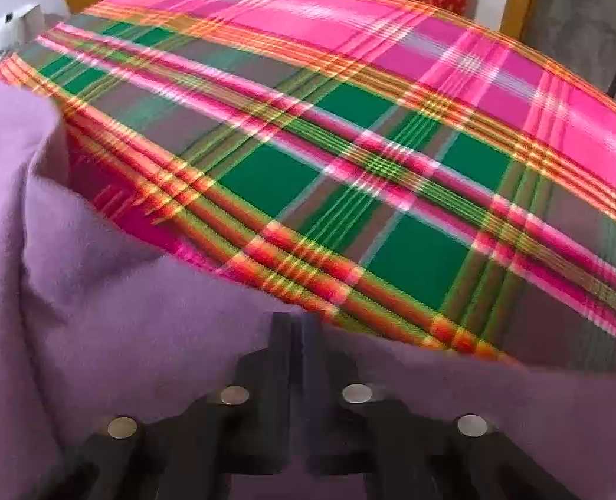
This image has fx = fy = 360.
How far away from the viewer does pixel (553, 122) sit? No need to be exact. 8 in.
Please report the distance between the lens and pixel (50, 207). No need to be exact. 5 in.
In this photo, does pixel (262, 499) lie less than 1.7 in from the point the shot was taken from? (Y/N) N.
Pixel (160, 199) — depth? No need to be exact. 7 in.
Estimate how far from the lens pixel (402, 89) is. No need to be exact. 8 in.
